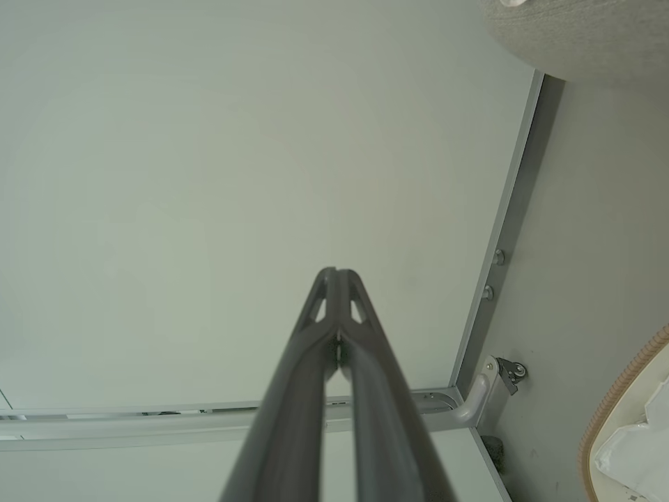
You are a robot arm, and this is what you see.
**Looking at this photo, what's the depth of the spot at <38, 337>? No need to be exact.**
approximately 0.70 meters

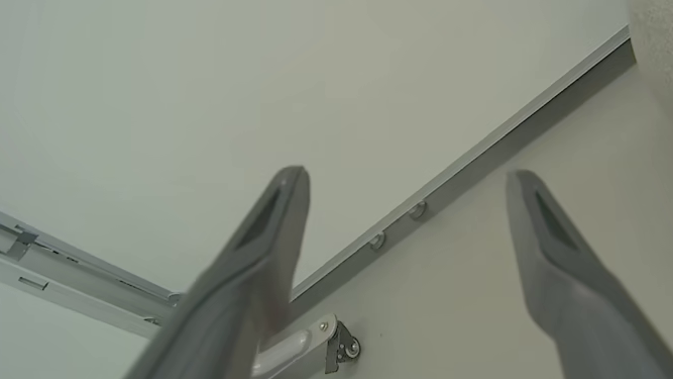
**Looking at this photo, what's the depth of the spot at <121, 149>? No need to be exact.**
approximately 0.71 meters

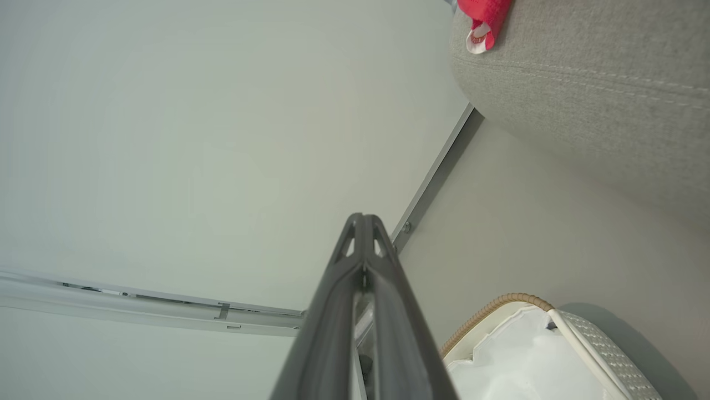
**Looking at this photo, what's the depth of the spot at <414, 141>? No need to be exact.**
approximately 0.67 meters

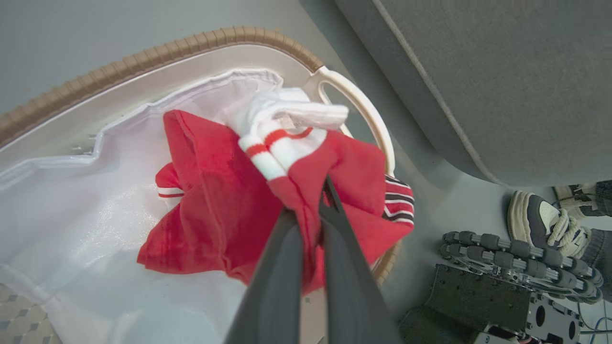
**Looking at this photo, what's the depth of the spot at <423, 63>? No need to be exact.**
approximately 0.29 meters

